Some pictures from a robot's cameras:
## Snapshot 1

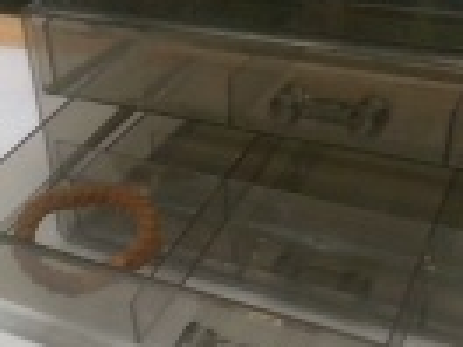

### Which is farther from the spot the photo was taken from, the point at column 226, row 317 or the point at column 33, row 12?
The point at column 33, row 12

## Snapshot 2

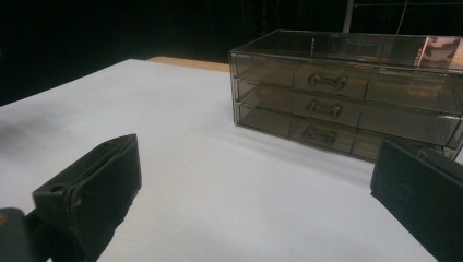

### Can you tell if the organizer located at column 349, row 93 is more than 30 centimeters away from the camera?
No

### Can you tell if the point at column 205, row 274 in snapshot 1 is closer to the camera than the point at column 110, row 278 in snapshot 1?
No

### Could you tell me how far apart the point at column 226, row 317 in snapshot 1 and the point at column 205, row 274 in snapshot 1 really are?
~9.1 centimeters

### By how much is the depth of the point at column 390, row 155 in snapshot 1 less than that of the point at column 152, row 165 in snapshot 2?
4.0 centimeters

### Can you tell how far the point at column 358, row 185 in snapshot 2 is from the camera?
~23.0 centimeters

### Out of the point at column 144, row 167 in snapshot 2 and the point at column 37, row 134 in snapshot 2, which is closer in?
The point at column 144, row 167 in snapshot 2

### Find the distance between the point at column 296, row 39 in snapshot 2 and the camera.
~35.6 centimeters

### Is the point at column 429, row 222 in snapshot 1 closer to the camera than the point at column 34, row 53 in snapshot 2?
Yes

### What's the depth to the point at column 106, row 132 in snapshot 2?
~35.2 centimeters

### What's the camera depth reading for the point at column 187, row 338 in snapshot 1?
~20.5 centimeters

